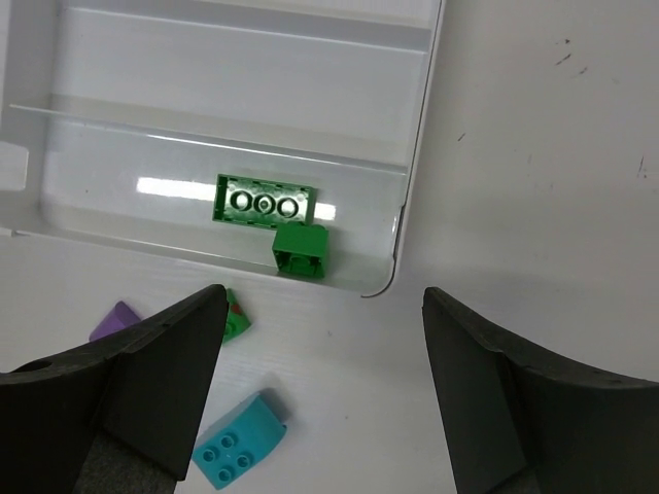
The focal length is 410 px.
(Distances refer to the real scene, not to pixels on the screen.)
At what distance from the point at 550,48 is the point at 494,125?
59mm

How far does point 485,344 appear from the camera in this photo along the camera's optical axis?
9.0 cm

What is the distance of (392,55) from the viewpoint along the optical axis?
263 millimetres

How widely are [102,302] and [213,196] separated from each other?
11.8 cm

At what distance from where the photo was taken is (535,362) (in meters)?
0.079

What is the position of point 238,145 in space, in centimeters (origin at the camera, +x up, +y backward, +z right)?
(6.7, -27.6, -6.8)

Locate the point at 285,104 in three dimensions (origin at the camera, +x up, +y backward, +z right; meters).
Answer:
(0.094, -0.271, -0.036)

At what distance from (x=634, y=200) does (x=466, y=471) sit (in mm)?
241

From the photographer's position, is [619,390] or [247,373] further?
[247,373]

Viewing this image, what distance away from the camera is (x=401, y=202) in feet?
0.880

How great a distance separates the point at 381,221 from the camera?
10.67 inches

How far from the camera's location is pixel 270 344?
11.31 inches

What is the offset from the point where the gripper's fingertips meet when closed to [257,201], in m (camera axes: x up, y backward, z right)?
(0.047, -0.119, -0.048)

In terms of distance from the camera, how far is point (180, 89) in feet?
0.908

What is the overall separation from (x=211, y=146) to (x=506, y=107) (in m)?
0.198

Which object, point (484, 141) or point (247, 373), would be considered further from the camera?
point (247, 373)

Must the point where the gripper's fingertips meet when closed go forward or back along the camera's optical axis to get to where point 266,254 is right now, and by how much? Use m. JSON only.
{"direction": "forward", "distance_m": 0.131}

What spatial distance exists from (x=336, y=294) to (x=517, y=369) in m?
0.209

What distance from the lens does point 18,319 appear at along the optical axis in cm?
30.5

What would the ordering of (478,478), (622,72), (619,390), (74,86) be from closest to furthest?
(619,390) < (478,478) < (622,72) < (74,86)

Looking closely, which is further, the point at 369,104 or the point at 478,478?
the point at 369,104

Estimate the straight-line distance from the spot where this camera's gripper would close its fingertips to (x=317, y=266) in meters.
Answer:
0.107

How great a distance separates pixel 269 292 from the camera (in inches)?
11.21

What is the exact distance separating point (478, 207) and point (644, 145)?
11.1cm

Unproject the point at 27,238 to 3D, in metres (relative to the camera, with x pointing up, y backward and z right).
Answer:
(0.004, -0.300, -0.234)

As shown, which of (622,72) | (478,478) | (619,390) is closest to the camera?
(619,390)

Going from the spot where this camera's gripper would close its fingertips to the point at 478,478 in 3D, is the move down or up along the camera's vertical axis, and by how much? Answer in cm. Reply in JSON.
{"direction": "down", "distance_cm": 3.4}
